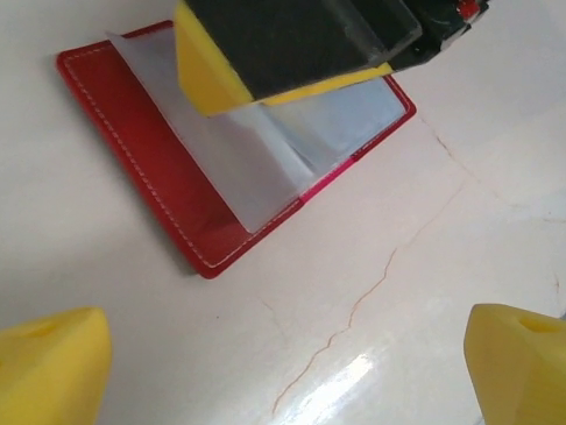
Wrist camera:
TCP advance needed to reach the thin crack located at (373, 287) - 9.7 centimeters
TCP advance needed to reach the holder located at (134, 129) - 10.2 centimeters
gripper-frame in-plane fingertip move to the holder located at (134, 129) - left 6.1 centimeters; up 0.2 centimeters
the thin crack located at (373, 287) left or right of hand - right
